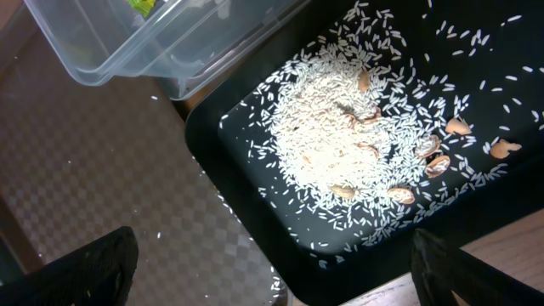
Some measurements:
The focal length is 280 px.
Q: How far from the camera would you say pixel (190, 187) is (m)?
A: About 0.269m
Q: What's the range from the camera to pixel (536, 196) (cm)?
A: About 16.9cm
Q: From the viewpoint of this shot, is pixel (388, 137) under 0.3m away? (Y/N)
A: Y
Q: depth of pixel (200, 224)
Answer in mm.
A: About 272mm
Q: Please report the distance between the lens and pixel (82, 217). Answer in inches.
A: About 12.4in
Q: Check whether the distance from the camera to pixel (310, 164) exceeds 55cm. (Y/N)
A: N
